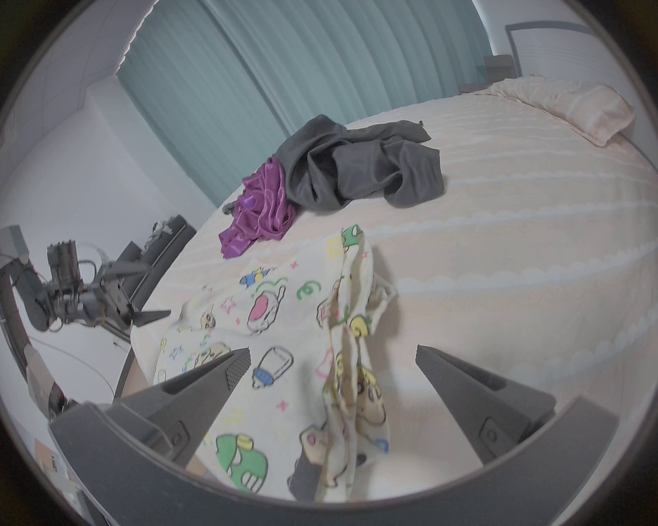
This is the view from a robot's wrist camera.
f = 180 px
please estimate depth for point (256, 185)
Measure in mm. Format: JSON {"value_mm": 325}
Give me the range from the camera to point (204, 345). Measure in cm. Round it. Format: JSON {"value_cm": 14}
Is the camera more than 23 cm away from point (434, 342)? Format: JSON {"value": false}
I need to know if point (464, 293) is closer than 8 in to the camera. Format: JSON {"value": true}
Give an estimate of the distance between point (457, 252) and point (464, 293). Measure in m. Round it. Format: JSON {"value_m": 0.04}
